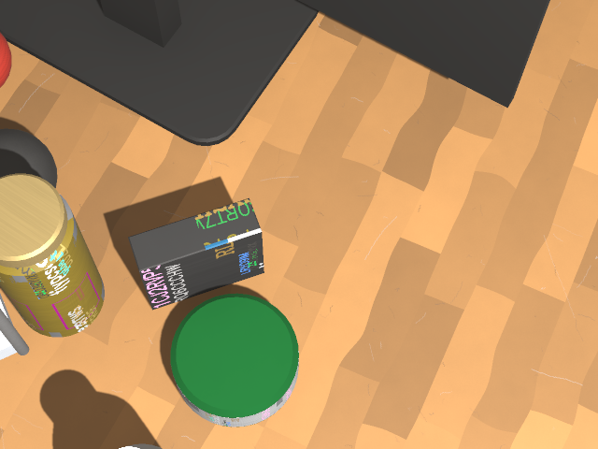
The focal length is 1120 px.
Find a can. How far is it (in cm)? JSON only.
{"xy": [234, 359], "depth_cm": 73.4}
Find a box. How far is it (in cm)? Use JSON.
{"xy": [199, 253], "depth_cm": 72.1}
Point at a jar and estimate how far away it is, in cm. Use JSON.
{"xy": [46, 259], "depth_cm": 65.7}
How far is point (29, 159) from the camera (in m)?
0.762
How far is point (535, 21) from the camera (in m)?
0.624
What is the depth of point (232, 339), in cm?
74.0
